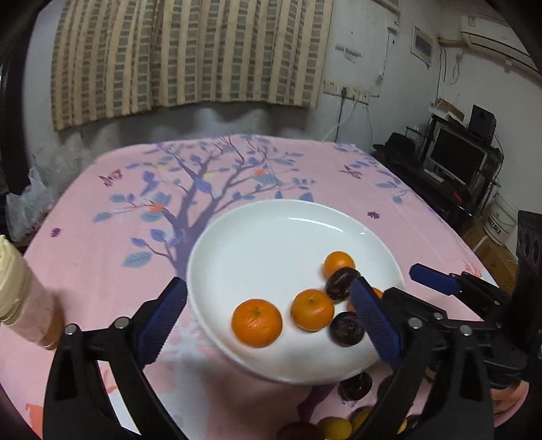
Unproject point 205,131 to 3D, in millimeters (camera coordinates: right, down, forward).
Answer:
(-320, -465, 959)

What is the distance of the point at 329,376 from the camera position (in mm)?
134

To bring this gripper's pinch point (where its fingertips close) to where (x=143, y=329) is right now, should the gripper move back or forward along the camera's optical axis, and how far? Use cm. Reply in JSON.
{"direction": "back", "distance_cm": 6.7}

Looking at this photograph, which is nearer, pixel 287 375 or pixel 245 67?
pixel 287 375

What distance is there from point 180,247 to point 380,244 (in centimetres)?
27.8

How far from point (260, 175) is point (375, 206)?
256 mm

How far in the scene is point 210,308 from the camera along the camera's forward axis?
7.41 inches

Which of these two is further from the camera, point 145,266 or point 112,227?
point 112,227

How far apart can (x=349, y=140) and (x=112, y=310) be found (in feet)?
4.43

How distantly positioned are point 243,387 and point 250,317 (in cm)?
7.1

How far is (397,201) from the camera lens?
1.376ft

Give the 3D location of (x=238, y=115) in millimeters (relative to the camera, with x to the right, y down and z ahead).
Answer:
(-150, -545, 956)

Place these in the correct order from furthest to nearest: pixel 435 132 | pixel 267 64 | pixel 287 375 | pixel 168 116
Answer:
pixel 435 132, pixel 168 116, pixel 267 64, pixel 287 375

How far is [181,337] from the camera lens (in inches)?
6.75

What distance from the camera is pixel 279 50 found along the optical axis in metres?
0.67

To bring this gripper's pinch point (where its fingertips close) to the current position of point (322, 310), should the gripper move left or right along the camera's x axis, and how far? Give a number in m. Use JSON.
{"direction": "right", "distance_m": 0.051}

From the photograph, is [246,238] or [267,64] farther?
[267,64]

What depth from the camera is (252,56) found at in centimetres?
74.4

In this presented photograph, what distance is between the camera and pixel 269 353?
0.17 metres

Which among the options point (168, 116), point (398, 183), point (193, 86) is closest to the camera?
point (398, 183)

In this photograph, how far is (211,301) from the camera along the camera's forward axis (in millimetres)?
197

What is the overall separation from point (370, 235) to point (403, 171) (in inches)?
40.93

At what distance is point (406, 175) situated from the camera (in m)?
1.00

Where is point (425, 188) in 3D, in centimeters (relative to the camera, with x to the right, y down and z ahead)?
(84.7, -18.4, 87.7)

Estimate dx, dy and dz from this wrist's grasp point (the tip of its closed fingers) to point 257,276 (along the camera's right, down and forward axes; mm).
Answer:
(-13, 28, 110)

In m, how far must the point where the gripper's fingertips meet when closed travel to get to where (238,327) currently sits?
0.06

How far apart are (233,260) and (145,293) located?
117mm
